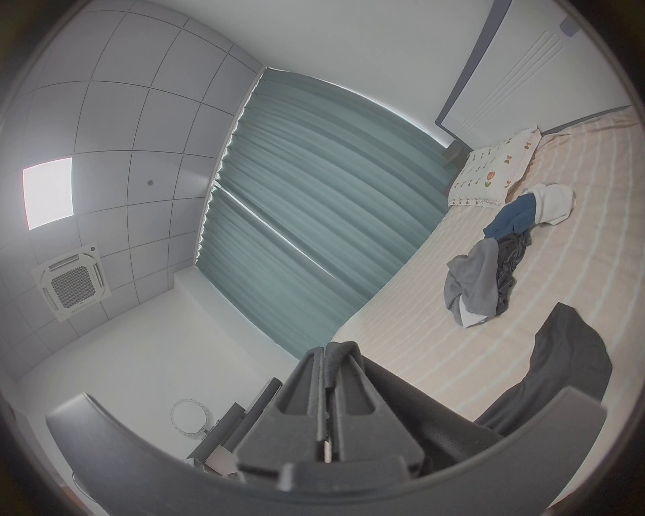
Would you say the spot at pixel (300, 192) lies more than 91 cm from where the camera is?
Yes.
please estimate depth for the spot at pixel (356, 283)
~185.5 cm.
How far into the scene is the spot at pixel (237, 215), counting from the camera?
~215.2 cm.
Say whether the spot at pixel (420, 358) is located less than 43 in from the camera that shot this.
Yes.
